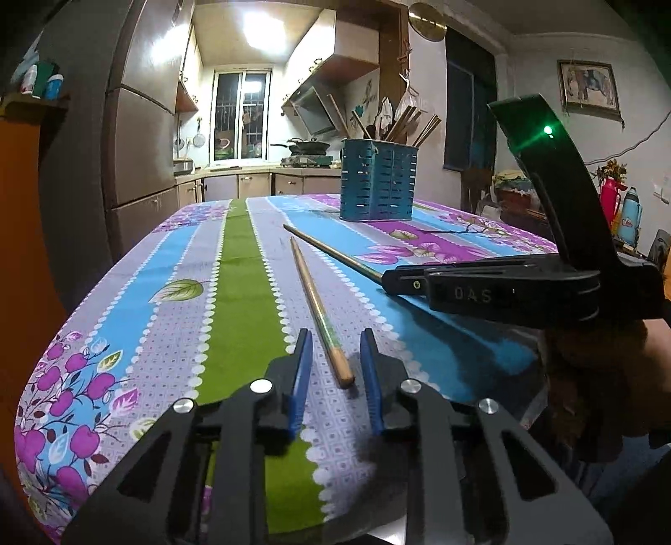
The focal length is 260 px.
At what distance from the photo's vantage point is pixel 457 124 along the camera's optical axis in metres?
1.568

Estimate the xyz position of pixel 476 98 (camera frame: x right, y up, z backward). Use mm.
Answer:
(1206, 1547, -1567)

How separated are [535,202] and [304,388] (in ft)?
7.669

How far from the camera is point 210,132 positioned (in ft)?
8.842

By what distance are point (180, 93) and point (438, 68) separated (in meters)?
2.275

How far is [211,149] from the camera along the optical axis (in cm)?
281.4

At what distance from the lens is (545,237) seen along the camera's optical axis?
0.809m

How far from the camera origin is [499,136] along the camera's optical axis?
1.810 m

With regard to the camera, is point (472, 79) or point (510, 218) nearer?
point (510, 218)

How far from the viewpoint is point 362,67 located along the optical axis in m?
1.476

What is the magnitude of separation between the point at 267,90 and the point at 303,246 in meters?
3.667

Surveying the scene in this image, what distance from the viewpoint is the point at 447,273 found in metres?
0.117

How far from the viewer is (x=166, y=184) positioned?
85.3 cm

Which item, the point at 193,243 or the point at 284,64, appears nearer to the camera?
the point at 193,243

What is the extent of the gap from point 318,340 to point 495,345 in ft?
0.349

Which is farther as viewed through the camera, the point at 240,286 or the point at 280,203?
the point at 280,203

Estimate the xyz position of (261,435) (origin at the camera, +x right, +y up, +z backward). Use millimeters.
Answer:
(-22, -46, -63)
